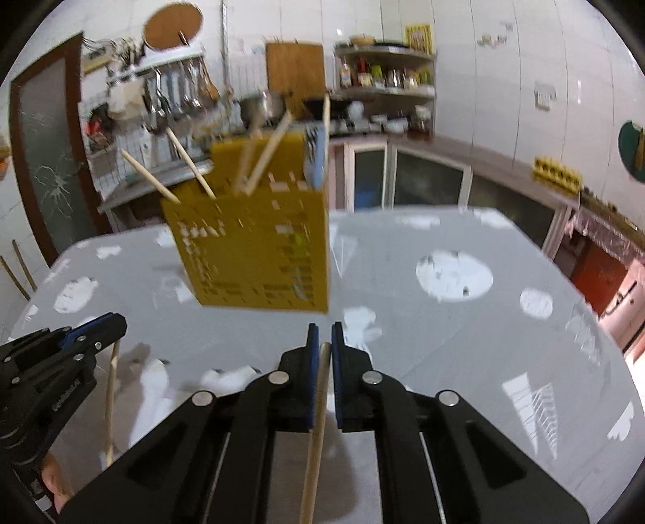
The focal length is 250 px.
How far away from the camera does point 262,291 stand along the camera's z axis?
0.247 metres

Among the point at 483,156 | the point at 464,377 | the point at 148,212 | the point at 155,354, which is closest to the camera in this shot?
the point at 464,377

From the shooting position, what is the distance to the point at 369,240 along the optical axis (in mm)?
356

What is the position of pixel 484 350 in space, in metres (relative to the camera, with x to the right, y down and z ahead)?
(0.160, 0.085, 0.198)

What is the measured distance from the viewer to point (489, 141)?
1.245m

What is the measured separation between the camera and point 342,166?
1278mm

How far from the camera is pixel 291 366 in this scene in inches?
3.47

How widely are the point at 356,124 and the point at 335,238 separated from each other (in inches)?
46.13

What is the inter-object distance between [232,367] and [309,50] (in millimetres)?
1901

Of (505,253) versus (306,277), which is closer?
(306,277)

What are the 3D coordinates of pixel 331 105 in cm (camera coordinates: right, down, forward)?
(4.8, -90.0, 119.4)

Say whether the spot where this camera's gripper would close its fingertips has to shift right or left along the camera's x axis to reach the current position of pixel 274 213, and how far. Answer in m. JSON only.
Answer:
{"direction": "left", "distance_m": 0.041}

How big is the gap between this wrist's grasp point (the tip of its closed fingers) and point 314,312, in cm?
12.7

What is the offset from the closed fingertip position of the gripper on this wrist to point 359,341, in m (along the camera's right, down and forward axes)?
(0.033, 0.035, 0.094)

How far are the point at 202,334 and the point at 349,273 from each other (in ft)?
0.609

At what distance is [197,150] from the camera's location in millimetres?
1227

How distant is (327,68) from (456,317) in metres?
1.901

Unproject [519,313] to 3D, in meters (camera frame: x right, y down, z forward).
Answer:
(0.237, 0.059, 0.228)

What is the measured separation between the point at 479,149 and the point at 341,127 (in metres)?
0.879

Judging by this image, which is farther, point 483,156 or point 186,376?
point 483,156

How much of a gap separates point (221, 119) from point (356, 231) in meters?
1.370

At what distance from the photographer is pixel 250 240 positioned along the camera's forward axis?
0.694 feet

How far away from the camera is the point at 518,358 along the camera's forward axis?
0.181 metres

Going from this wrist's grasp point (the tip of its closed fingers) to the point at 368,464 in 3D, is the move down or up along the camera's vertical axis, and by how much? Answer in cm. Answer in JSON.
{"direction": "down", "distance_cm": 10.5}

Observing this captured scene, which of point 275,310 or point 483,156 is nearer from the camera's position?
point 275,310

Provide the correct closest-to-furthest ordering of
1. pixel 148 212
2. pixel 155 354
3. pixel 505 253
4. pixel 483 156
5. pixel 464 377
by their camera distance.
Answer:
pixel 464 377 → pixel 155 354 → pixel 505 253 → pixel 148 212 → pixel 483 156

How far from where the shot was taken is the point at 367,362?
0.296ft
